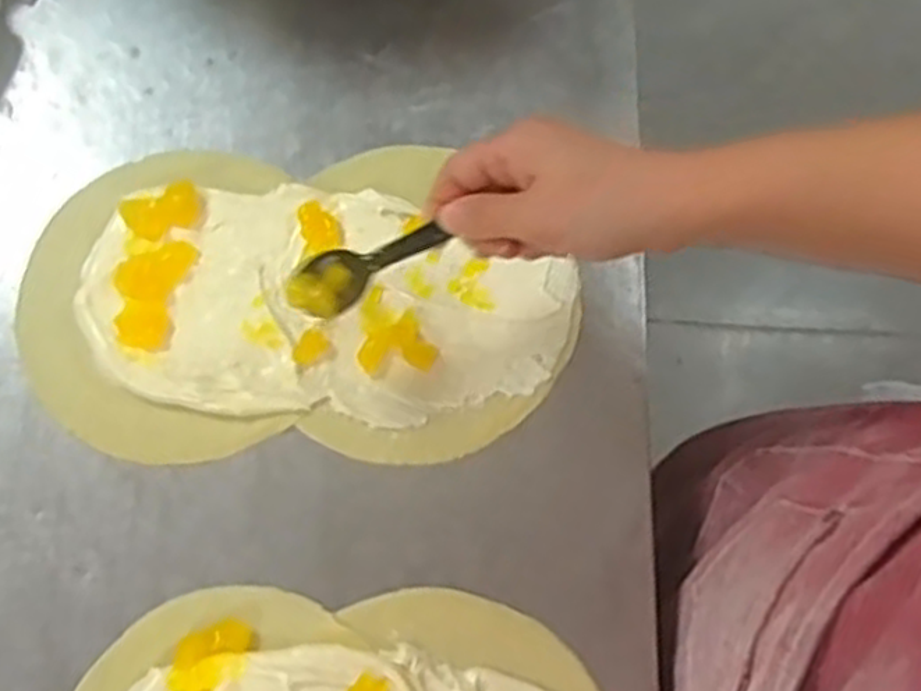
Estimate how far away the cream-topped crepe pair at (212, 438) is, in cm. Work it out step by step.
Endpoints: (15, 307), (582, 303)
Real size ≈ 30.9 cm
Size in the image = √((582 - 15)² + (307 - 303)²) = 567 px
Focal length ≈ 970 px
Depth = focal length × real size / size in the image = 970 × 30.9 / 567 = 52.9 cm
